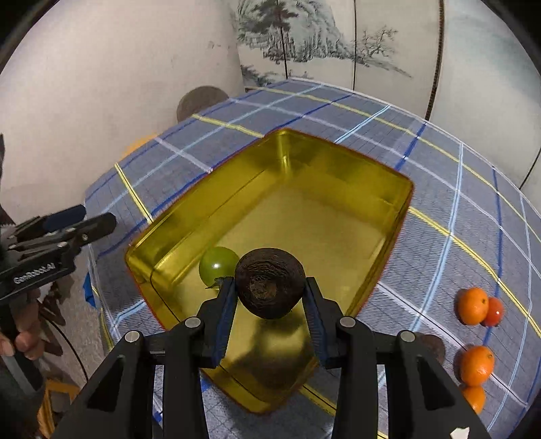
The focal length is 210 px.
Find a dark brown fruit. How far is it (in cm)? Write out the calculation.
Pixel: (269, 276)
Opposite edges: (235, 283), (304, 283)
Apparent span = 304 - 235 = 69 px
True span ≈ 3.7 cm
Distance from the camera = focal length × true span / apparent span = 210 × 3.7 / 69 = 11.3 cm
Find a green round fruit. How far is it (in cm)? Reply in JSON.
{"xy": [218, 261], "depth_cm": 16.1}
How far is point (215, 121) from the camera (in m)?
0.394
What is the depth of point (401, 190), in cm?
18.3
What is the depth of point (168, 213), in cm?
18.1
